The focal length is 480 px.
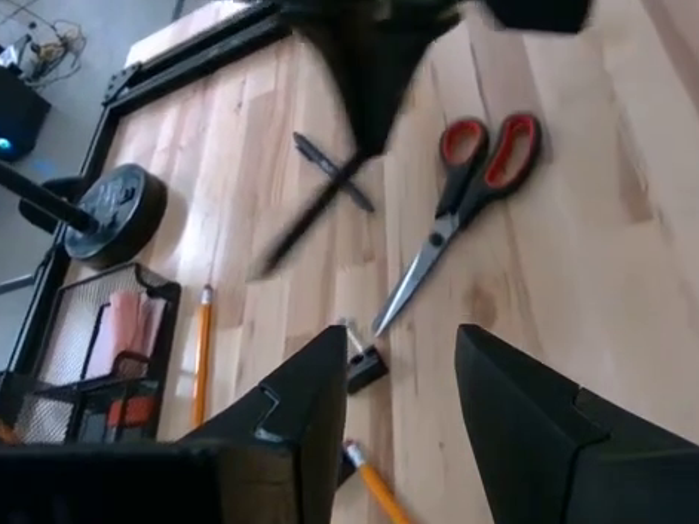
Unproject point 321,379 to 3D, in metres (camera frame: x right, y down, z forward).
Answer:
(-0.004, 0.019, 0.077)

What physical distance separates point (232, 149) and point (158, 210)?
0.344ft

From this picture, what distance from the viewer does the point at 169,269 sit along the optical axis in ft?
1.593

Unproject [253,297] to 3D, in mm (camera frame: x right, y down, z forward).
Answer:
(-82, 30, 414)

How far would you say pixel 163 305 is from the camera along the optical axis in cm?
45.0

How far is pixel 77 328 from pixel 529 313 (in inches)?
17.76

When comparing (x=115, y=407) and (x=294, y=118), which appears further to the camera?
(x=294, y=118)

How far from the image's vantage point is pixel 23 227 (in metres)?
2.747

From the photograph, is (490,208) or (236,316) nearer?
(490,208)

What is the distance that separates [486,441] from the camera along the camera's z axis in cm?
8.6

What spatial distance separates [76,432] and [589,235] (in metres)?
0.436

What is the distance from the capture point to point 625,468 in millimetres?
48

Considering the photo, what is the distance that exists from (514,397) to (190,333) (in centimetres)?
39.6

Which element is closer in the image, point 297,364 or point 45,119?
point 297,364

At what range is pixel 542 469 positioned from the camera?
0.066 meters

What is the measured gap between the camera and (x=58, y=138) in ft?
10.127

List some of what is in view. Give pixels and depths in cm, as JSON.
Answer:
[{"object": "red-handled scissors", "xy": [474, 165], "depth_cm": 35.9}]

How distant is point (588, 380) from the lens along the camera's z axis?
264 mm
